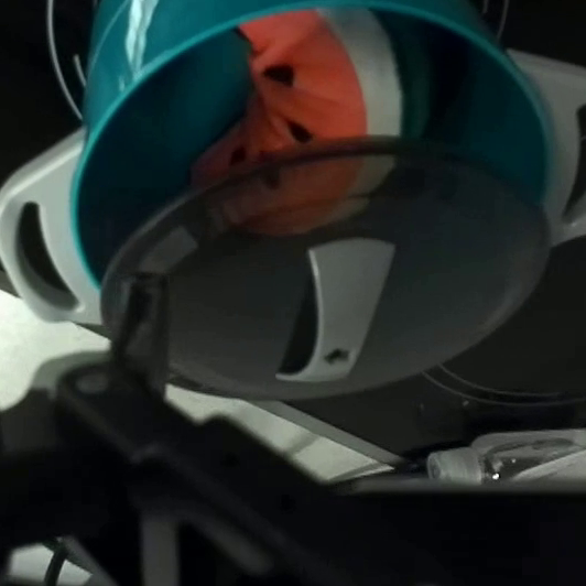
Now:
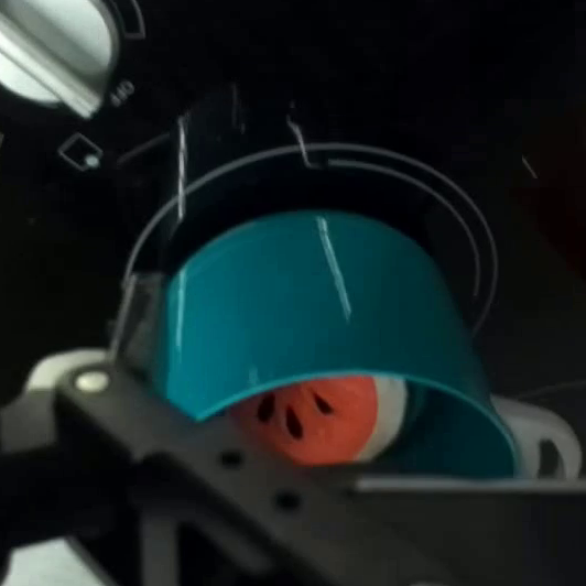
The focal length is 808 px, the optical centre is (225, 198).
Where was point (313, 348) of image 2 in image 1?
out of view
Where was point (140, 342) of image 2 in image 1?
on the gripper
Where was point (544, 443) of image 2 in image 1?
[584, 110]
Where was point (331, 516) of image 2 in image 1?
on the gripper
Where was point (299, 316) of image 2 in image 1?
out of view
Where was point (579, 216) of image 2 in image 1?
out of view
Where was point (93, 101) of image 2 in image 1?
out of view
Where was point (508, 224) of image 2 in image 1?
out of view
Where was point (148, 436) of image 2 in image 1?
on the gripper
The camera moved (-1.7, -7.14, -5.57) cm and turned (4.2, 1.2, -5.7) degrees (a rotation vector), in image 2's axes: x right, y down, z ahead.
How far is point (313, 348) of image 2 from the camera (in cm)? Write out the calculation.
In image 1: out of view, so can't triangulate
Estimated depth ≈ 22.4 cm
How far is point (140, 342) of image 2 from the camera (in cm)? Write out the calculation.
In image 1: it moves with the camera, so can't triangulate
Estimated depth ≈ 12.9 cm
